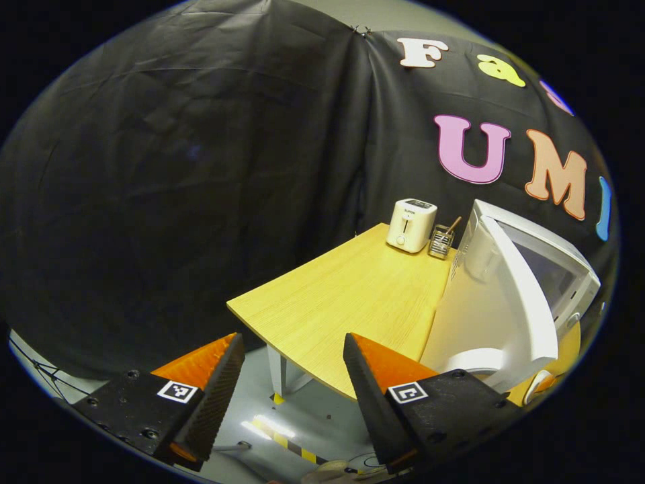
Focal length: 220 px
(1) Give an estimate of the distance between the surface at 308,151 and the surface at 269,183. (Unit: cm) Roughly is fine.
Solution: 20
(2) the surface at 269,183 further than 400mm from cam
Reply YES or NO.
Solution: YES.
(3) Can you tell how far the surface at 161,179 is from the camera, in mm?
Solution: 332
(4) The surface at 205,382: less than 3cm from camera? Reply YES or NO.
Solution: NO.
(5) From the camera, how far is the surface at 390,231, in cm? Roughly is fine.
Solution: 71
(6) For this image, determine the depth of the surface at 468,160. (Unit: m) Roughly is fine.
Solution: 0.64
